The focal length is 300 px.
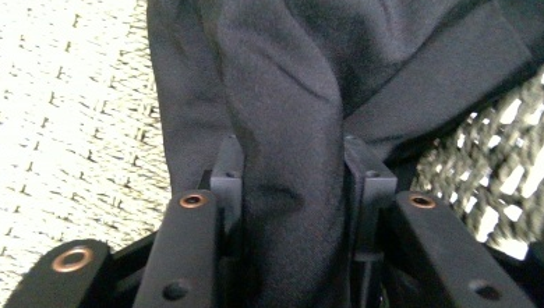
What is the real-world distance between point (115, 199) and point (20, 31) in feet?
0.302

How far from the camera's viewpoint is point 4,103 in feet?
0.482

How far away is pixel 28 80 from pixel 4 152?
0.039 meters

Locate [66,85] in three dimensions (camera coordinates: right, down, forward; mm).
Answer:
(-101, -34, 147)

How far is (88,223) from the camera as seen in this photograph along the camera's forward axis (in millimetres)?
158

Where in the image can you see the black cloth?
(288, 127)

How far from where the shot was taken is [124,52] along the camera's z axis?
0.146 metres

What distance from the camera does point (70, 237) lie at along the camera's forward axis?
15.8 cm

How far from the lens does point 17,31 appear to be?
0.142 meters

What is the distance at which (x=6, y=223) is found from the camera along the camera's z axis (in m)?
0.156

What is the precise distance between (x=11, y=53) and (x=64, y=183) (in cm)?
6.7

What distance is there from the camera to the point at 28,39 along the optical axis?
0.469 ft

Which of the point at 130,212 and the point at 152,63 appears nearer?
the point at 152,63

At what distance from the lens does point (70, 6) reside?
142 mm

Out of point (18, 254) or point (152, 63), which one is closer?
point (152, 63)

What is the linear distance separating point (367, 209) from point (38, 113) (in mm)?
161

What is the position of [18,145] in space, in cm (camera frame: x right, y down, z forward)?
(-12.8, -0.4, 15.0)
